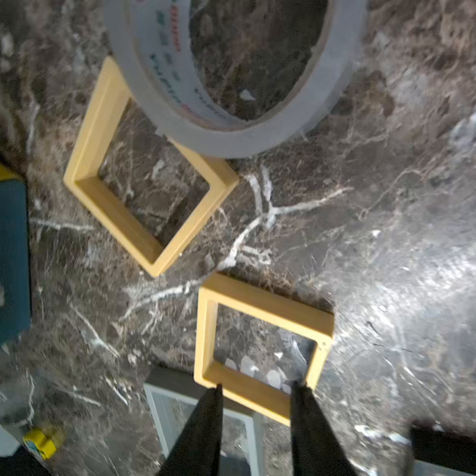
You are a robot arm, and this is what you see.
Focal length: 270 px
### What movement along the gripper's own three axes takes its tips to the tape roll @ x=147, y=25, in inches?
left 1.8, up 4.5 and forward 2.9

